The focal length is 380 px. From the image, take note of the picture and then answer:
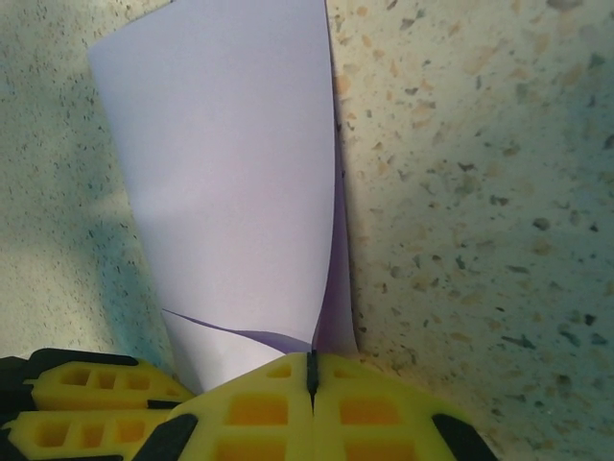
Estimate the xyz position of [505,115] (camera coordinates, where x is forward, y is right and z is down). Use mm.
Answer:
(63, 33, -20)

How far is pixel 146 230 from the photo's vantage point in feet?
0.500

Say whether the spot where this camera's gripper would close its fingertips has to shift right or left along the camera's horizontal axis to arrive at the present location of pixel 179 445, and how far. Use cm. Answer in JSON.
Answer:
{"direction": "left", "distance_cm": 2.0}

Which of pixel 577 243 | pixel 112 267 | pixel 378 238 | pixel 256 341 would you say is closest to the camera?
pixel 577 243

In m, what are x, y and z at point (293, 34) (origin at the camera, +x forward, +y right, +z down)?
(0.087, -0.004, -0.046)

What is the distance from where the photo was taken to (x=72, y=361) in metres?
0.151

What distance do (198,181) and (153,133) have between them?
0.029 metres

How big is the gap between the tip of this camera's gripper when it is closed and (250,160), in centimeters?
5.9

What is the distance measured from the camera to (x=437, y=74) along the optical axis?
0.069 meters

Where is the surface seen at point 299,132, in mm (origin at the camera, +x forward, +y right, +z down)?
(92, -2, -25)

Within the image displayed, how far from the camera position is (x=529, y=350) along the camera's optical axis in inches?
2.71

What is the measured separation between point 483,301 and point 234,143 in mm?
76

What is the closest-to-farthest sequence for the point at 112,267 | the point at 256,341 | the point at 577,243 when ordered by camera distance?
the point at 577,243 < the point at 256,341 < the point at 112,267

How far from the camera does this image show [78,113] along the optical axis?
17.0 centimetres

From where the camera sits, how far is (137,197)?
0.151 m

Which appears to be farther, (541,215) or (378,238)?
(378,238)

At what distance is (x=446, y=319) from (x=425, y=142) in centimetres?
3.6

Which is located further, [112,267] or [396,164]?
[112,267]

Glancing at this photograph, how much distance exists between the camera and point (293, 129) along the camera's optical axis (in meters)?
0.093

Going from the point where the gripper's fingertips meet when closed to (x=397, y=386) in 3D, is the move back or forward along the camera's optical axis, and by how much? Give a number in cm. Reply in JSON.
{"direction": "back", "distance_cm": 2.1}

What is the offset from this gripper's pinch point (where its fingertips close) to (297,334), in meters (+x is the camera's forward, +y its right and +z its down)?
(0.015, -0.004, -0.006)

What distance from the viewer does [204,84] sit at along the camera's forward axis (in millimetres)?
110

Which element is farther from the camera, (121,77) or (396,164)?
(121,77)

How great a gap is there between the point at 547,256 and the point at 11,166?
1.044ft

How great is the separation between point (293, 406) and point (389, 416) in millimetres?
19

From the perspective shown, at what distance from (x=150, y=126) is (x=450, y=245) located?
11.2 centimetres

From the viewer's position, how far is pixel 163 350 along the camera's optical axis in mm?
166
